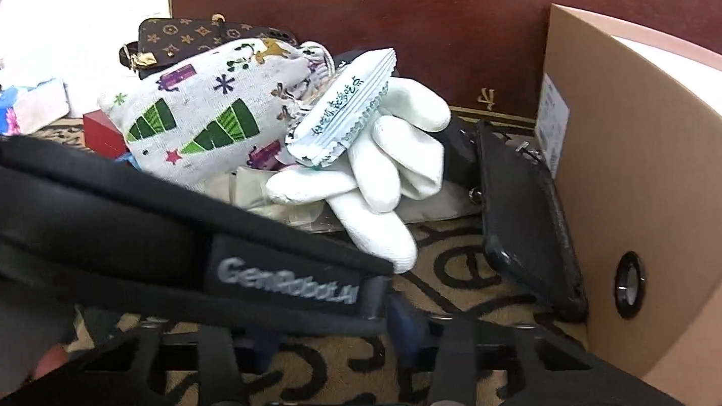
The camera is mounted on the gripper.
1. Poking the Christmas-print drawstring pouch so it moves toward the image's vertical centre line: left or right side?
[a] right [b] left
[b] left
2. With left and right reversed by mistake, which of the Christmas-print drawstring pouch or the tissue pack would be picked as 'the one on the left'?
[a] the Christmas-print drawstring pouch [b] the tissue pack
[a] the Christmas-print drawstring pouch
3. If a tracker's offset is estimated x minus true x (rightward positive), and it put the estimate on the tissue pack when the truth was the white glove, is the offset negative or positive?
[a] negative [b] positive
[a] negative
